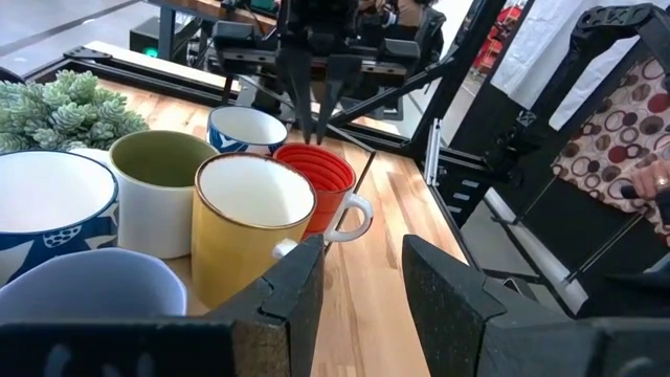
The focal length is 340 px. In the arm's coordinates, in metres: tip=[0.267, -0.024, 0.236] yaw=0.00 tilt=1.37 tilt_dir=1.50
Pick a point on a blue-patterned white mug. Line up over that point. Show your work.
Blue-patterned white mug: at (243, 130)
Where the gripper would land: below the image
Error right in the image ≈ -0.087 m
Error up in the image ≈ 0.257 m
Image right, in the arm's axes = (cos(yaw), sin(yaw)) = (cos(0.00), sin(0.00)) = (1.000, 0.000)
Image up, in the arm's axes = (-sin(yaw), cos(yaw)) = (0.000, 1.000)
Move = error right × image right + error up × image up = -0.087 × (1.000, 0.000) + 0.257 × (0.000, 1.000) = (-0.087, 0.257) m
New position = tip + move = (0.267, -0.024) + (-0.087, 0.257) = (0.180, 0.233) m
Length of the move = √((-0.087)² + 0.257²) = 0.271 m
Lined up before moving (within 0.02 m)? 0.271 ≥ 0.02, so no
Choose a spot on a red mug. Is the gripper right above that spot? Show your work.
Red mug: at (329, 172)
Where the gripper would land: below the image
Error right in the image ≈ 0.012 m
Error up in the image ≈ 0.239 m
Image right, in the arm's axes = (cos(yaw), sin(yaw)) = (cos(0.00), sin(0.00)) = (1.000, 0.000)
Image up, in the arm's axes = (-sin(yaw), cos(yaw)) = (0.000, 1.000)
Move = error right × image right + error up × image up = 0.012 × (1.000, 0.000) + 0.239 × (0.000, 1.000) = (0.012, 0.239) m
New position = tip + move = (0.267, -0.024) + (0.012, 0.239) = (0.279, 0.215) m
Length of the move = √(0.012² + 0.239²) = 0.239 m
Lined up (within 0.02 m)? 0.239 ≥ 0.02, so no
